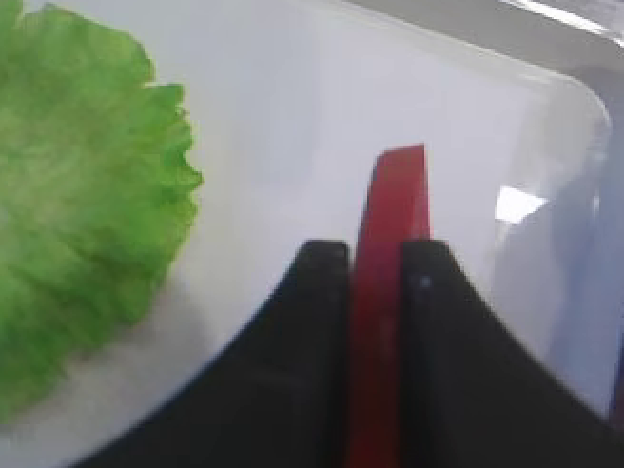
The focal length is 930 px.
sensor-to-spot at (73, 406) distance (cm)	28.2
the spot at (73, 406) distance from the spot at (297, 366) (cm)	20.9
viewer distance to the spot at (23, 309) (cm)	25.9
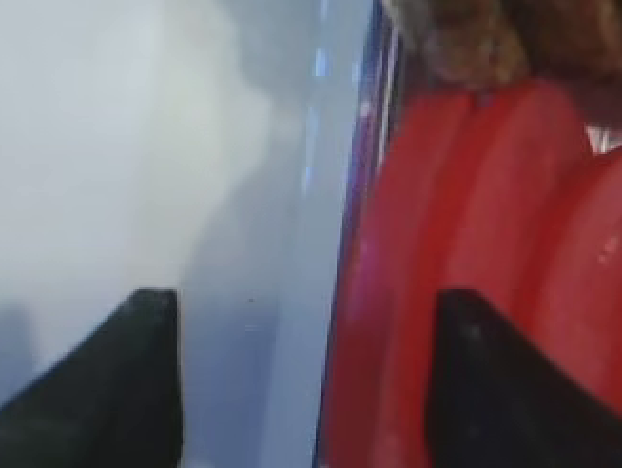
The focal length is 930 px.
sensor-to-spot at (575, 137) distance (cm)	17.8
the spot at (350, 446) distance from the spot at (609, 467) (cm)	7.1
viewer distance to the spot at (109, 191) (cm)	19.9
